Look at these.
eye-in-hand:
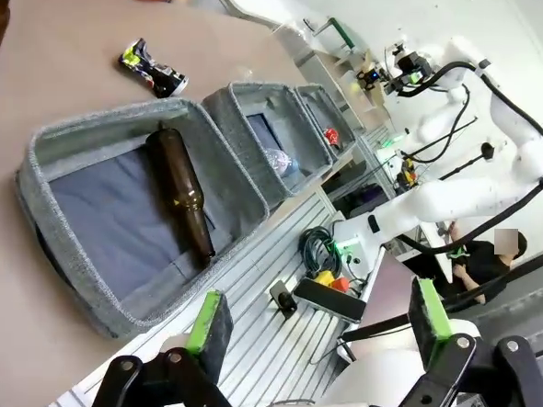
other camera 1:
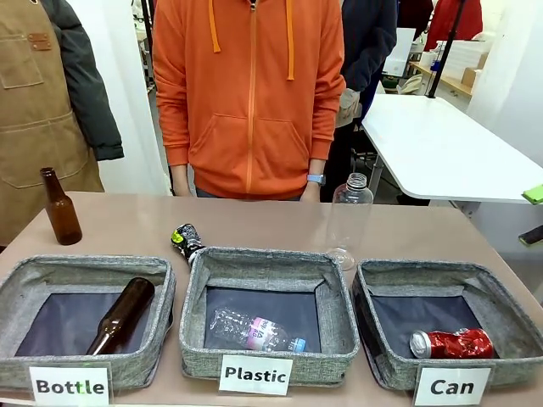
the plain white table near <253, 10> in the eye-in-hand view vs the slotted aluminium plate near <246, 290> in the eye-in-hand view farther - the plain white table
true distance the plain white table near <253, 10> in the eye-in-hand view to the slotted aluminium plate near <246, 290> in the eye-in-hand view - 107.3 centimetres
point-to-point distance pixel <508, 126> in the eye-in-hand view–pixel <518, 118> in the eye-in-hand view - 4.6 centimetres
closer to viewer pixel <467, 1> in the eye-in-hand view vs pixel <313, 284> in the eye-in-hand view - pixel <313, 284> in the eye-in-hand view
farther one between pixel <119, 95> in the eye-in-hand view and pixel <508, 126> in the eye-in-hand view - pixel <508, 126> in the eye-in-hand view
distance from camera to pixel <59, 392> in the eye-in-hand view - 24.8 centimetres
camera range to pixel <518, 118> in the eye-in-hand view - 73.2 centimetres
